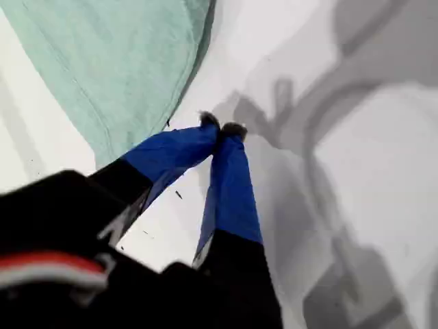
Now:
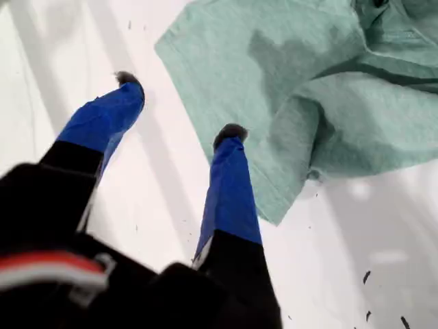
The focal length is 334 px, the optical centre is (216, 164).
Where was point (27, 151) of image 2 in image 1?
out of view
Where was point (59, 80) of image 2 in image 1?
out of view
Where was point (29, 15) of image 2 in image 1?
out of view
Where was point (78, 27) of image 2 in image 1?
out of view
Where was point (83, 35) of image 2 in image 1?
out of view
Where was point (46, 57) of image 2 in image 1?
out of view
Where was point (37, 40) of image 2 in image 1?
out of view
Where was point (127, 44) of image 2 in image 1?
out of view
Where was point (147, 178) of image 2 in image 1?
out of view
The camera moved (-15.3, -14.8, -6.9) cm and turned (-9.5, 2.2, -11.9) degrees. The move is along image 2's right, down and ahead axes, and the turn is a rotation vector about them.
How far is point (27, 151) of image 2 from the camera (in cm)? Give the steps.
Match in image 1: out of view, so can't triangulate
Depth ≈ 55.8 cm
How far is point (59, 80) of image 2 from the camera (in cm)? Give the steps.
Match in image 1: out of view, so can't triangulate
Depth ≈ 47.0 cm
